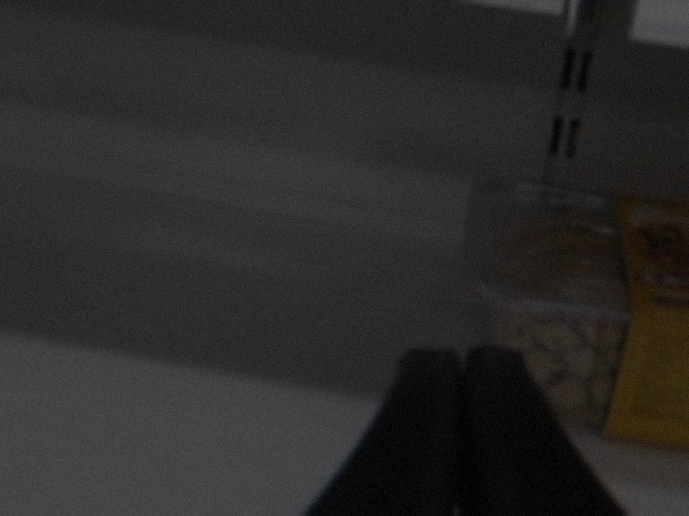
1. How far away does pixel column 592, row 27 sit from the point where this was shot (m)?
Approximately 0.677 m
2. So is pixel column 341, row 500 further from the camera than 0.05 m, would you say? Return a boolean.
True
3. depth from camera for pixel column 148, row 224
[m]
Approximately 0.774 m
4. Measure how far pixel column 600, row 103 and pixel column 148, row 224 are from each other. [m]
Approximately 0.330 m
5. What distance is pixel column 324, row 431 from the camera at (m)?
Approximately 0.574 m
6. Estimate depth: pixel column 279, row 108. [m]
Approximately 0.766 m
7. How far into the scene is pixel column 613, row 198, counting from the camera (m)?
Approximately 0.635 m
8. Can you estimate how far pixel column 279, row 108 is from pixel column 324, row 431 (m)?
Approximately 0.280 m
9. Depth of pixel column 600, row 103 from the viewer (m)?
Approximately 0.697 m
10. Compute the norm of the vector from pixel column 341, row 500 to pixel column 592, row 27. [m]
Approximately 0.637 m
